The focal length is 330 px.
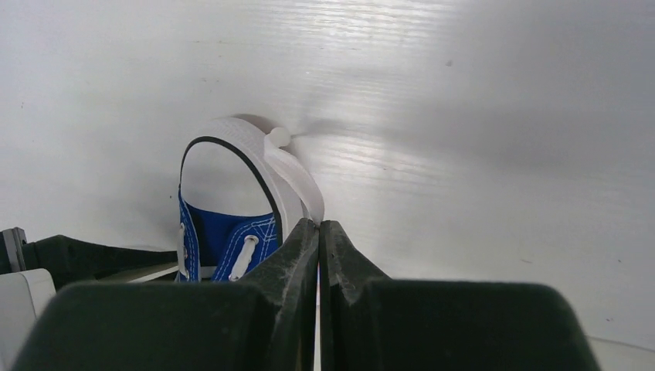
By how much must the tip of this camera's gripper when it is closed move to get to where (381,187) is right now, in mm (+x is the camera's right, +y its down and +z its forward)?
(39, -16, 66)

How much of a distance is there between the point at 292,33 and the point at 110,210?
10.03 inches

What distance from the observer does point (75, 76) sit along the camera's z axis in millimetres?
271

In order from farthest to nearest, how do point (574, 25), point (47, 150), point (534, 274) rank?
point (47, 150) > point (534, 274) > point (574, 25)

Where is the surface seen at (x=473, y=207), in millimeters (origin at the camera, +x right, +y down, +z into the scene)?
(90, 14, 200)

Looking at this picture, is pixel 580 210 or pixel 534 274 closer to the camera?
pixel 580 210

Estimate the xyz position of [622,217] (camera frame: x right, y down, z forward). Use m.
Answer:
(0.158, 0.018, 0.175)

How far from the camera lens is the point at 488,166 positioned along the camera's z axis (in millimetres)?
189

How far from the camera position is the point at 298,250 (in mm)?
105

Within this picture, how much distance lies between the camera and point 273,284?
0.253ft

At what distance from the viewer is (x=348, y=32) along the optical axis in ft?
0.613

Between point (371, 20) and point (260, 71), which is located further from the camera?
point (260, 71)

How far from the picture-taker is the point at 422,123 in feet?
0.629

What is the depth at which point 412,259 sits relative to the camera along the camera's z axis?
8.99 inches

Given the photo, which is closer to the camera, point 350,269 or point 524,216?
point 350,269

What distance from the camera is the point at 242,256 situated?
0.226m

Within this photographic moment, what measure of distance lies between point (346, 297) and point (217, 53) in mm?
203

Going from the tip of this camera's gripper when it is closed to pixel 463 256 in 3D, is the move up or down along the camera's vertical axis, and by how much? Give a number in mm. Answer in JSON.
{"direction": "down", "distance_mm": 29}

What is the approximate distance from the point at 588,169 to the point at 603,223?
33 mm

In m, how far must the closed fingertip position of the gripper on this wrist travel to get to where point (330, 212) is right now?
0.087

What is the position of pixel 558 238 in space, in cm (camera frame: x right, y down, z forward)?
(13.5, 3.1, 19.0)

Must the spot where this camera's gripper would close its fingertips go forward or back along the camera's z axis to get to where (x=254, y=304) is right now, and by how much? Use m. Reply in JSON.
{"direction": "back", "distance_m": 0.109}

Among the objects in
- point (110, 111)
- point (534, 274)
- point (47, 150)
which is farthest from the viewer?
point (47, 150)

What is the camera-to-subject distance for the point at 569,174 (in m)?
0.176

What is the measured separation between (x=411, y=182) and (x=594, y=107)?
9.8cm

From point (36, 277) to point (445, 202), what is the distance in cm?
20.7
